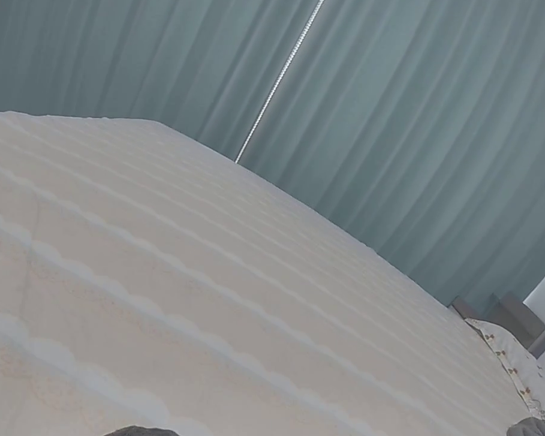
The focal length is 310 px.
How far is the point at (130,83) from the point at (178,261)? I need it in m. 1.376 m.
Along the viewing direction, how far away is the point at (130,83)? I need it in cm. 134.0 cm.
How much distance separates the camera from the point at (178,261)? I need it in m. 0.277 m.
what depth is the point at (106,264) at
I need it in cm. 21.0 cm.
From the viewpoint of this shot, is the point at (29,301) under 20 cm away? Yep.
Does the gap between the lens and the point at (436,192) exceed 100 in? Nope.
